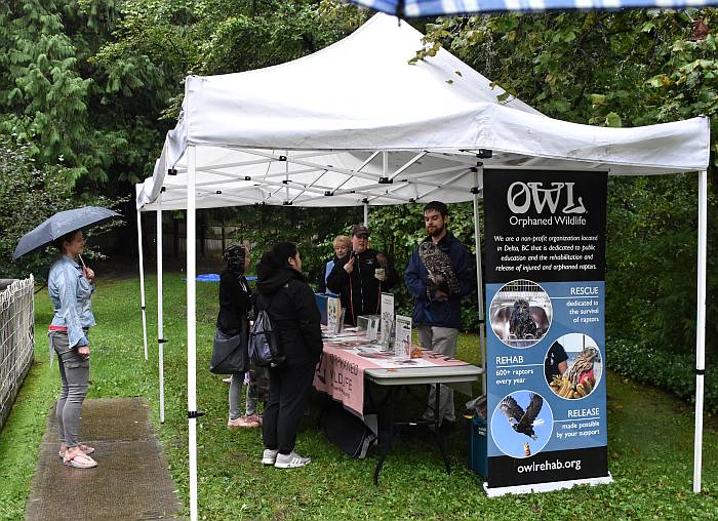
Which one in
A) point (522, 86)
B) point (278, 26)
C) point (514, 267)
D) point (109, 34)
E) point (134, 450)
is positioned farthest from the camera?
point (109, 34)

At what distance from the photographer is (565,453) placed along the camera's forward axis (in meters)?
5.17

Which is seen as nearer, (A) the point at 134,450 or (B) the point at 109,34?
(A) the point at 134,450

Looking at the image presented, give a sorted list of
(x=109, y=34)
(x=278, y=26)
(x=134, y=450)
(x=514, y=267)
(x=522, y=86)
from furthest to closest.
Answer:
(x=109, y=34)
(x=278, y=26)
(x=522, y=86)
(x=134, y=450)
(x=514, y=267)

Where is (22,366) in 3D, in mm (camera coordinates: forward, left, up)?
(8703, 3937, -1240)

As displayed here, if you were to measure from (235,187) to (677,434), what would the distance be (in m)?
5.38

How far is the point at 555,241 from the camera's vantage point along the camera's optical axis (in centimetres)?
515

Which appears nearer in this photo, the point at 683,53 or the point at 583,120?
the point at 683,53

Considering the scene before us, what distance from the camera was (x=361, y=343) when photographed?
21.5 feet

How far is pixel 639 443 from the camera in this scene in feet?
21.3

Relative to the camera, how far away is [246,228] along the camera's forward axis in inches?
625

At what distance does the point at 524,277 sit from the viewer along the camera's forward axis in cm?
506

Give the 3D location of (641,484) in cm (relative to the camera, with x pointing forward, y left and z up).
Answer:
(533, -202, -160)

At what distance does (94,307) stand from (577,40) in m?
13.6

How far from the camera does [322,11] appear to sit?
909cm

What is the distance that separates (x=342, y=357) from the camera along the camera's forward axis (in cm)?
582

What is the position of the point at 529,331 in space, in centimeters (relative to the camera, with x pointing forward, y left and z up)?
(507, -116, -48)

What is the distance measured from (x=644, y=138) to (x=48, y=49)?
58.2 feet

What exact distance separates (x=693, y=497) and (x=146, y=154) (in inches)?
739

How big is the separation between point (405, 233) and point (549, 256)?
21.9 feet

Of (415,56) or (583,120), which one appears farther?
(583,120)

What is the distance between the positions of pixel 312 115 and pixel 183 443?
10.8 ft

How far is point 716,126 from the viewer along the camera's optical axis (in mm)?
6465
